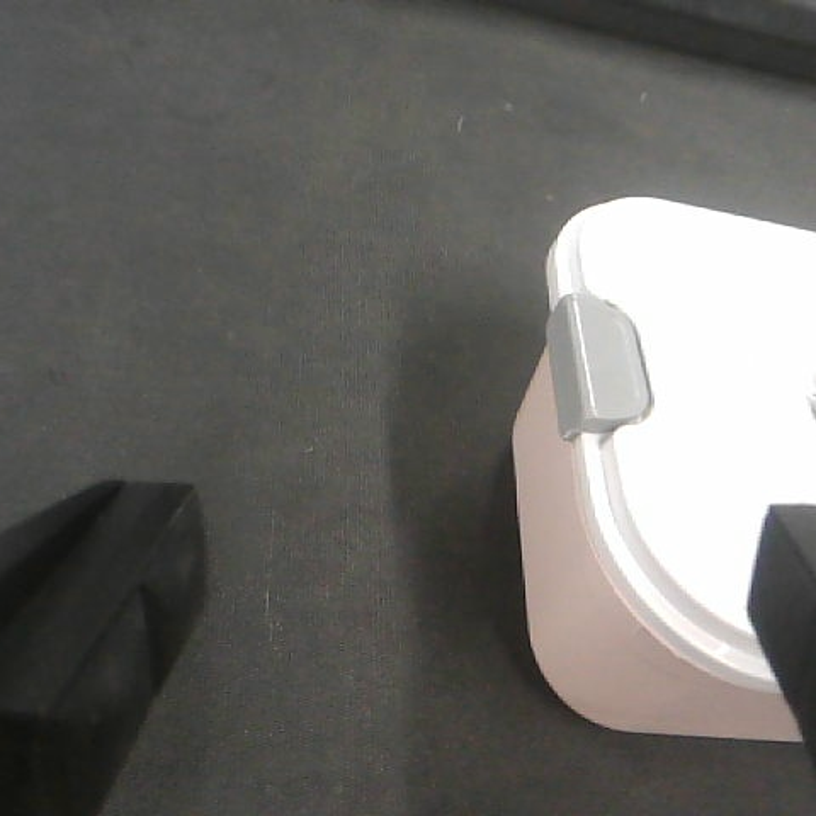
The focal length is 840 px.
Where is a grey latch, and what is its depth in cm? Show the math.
Pixel: (597, 364)
Opposite edges: (551, 370), (640, 353)
Span in pixels = sqrt((640 - 551)**2 + (370 - 353)**2) = 91 px
Physical span ~ 3.6 cm
Distance from the camera = focal length * physical span / span in pixels = 840 * 3.6 / 91 = 33.2 cm
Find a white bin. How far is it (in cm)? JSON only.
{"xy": [706, 323], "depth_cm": 35.4}
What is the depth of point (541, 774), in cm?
39.5
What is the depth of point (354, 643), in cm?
40.8
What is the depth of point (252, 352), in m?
0.500
